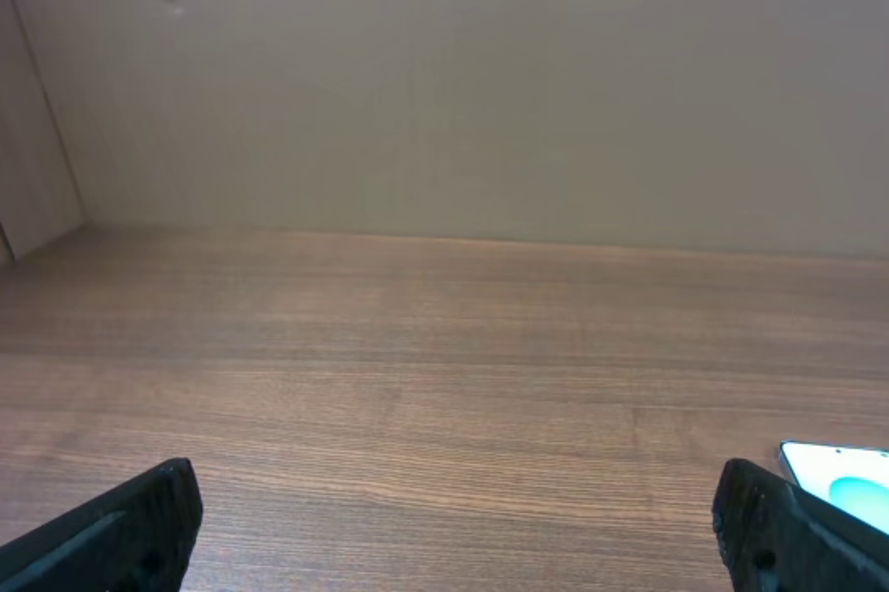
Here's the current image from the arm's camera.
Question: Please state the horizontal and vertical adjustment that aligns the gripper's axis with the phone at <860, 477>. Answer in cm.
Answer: The sideways and vertical offset from the gripper's axis to the phone at <860, 477> is 23 cm right and 16 cm down.

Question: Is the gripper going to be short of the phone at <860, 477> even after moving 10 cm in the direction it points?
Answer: Yes.

